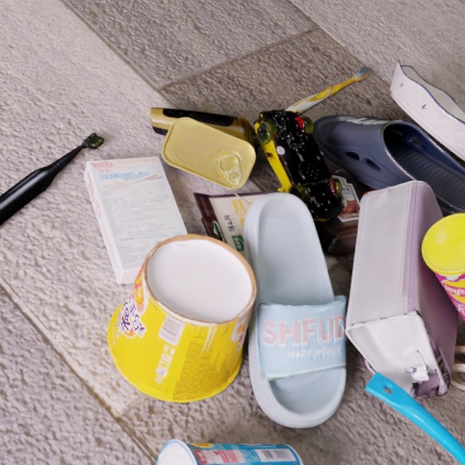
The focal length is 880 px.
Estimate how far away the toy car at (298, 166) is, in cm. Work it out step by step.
Opposite edges: (275, 110), (323, 222)
Physical size across the view ≈ 14.3 cm
Size in the image = √((323 − 275)² + (222 − 110)²) = 122 px
Depth = focal length × physical size ÷ size in the image = 880 × 14.3 ÷ 122 = 103.1 cm
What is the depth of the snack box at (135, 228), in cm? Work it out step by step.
Opposite edges: (92, 160), (131, 283)
Physical size across the view ≈ 14.2 cm
Size in the image = √((131 − 92)² + (283 − 160)²) = 129 px
Depth = focal length × physical size ÷ size in the image = 880 × 14.2 ÷ 129 = 96.9 cm
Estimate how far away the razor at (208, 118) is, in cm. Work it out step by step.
Opposite edges: (149, 118), (254, 132)
Physical size across the view ≈ 13.0 cm
Size in the image = √((254 − 149)² + (132 − 118)²) = 106 px
Depth = focal length × physical size ÷ size in the image = 880 × 13.0 ÷ 106 = 107.9 cm
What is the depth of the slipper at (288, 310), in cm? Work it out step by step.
Opposite edges: (291, 194), (300, 428)
Physical size across the view ≈ 23.7 cm
Size in the image = √((300 − 291)² + (428 − 194)²) = 234 px
Depth = focal length × physical size ÷ size in the image = 880 × 23.7 ÷ 234 = 89.1 cm
